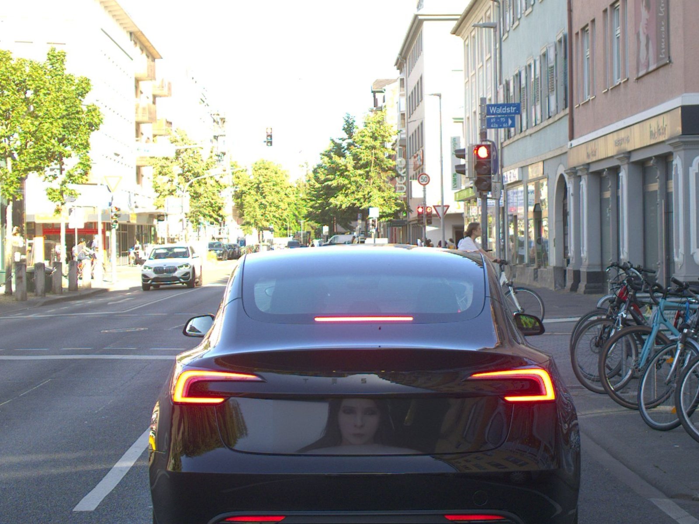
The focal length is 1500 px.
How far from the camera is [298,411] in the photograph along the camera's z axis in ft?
19.0

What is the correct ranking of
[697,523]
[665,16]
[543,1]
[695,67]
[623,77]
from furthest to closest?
[543,1]
[623,77]
[665,16]
[695,67]
[697,523]

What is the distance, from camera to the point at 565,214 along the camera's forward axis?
143 feet

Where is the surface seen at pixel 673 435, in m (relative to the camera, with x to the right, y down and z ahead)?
(2.39, 1.27, 11.03)

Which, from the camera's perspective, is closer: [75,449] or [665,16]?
[75,449]

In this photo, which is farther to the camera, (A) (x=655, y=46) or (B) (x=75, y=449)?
(A) (x=655, y=46)

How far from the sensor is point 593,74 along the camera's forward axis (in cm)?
3875

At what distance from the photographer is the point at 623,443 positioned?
10.8 metres

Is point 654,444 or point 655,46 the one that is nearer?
point 654,444

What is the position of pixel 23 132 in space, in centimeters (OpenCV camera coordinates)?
(-954, -379, 4390)

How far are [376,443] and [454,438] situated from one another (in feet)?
0.99

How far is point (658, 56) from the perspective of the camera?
30380 millimetres

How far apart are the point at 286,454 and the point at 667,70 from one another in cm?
2511

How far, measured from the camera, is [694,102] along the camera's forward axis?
2723cm

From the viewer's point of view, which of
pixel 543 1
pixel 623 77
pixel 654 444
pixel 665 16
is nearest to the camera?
pixel 654 444

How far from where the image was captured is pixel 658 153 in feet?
101

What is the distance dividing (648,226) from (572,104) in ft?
34.0

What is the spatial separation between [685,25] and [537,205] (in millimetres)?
21178

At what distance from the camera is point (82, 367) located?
699 inches

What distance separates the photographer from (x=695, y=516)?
26.5 feet

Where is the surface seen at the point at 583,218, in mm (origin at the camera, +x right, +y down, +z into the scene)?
(6153, -1139, 39313)

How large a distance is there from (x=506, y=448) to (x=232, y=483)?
1.07 meters

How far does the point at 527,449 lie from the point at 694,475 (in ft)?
12.7
